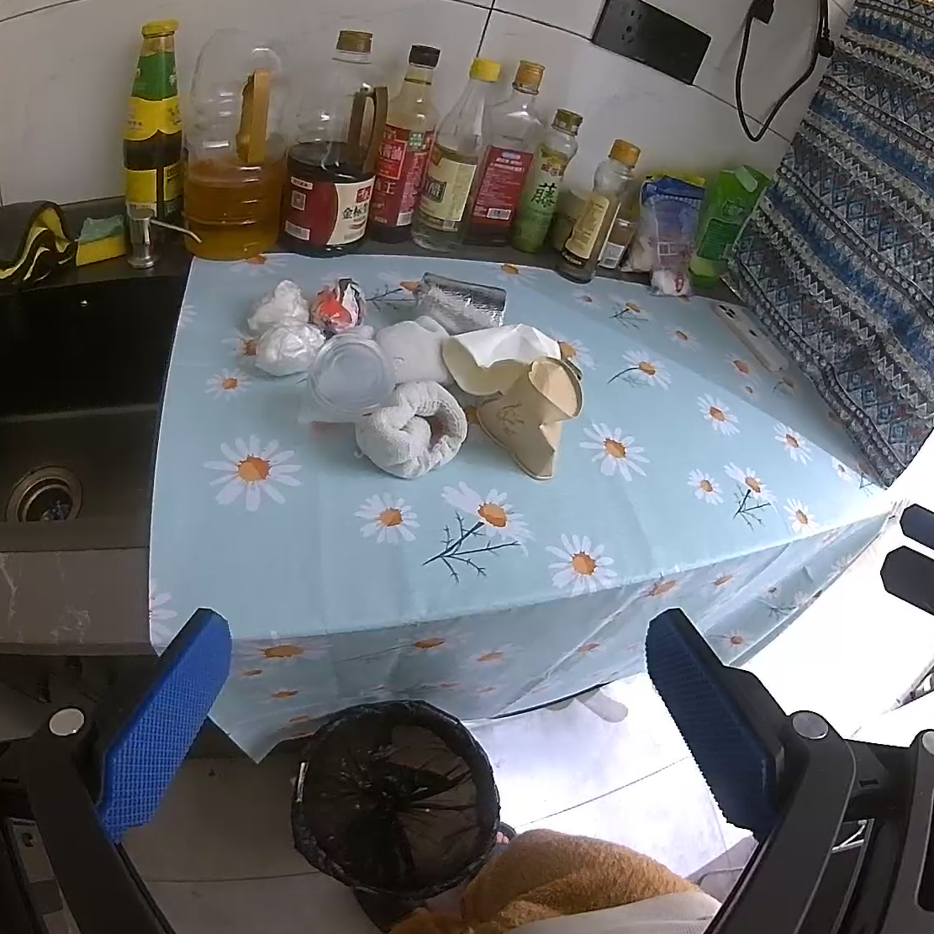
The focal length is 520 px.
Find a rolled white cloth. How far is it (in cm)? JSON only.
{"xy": [409, 431], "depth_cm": 35.1}
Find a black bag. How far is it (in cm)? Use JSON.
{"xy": [393, 800], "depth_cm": 61.8}
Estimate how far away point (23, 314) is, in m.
0.424
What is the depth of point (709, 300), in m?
0.734
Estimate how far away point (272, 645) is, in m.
0.292
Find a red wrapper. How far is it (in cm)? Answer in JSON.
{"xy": [339, 306], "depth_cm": 42.7}
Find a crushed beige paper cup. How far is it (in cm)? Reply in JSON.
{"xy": [532, 413], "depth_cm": 35.7}
